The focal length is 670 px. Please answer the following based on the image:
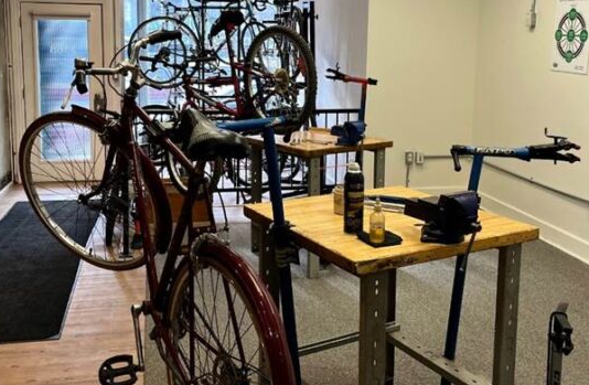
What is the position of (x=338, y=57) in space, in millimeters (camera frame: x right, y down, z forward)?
(398, -1228, 6060)

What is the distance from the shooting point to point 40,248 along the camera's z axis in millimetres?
4306

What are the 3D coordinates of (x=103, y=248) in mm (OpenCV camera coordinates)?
(-1206, 353, 4260)

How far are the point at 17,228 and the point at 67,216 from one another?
0.42m

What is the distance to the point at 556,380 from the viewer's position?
178 centimetres

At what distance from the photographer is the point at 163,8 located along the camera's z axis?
7.51 meters

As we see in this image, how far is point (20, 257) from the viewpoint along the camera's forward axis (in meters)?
4.13

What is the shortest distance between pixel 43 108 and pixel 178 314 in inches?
193

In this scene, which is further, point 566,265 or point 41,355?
point 566,265

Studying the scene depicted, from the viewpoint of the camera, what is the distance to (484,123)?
17.4 ft

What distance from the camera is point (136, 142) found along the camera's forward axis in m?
2.44

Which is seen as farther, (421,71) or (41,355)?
(421,71)

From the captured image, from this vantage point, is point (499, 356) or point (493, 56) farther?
point (493, 56)

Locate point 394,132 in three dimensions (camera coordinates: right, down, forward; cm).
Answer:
(80, -48, 536)

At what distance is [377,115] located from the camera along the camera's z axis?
5306 mm

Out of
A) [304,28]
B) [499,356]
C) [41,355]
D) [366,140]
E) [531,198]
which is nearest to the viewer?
[499,356]

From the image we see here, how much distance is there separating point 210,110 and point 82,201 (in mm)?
2322

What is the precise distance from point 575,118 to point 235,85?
226cm

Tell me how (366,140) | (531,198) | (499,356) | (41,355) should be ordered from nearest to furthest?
(499,356) < (41,355) < (366,140) < (531,198)

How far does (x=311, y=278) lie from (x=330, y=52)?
10.2 feet

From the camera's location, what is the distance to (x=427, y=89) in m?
5.33

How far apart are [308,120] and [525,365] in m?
2.30

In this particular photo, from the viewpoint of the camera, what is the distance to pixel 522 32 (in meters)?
4.75
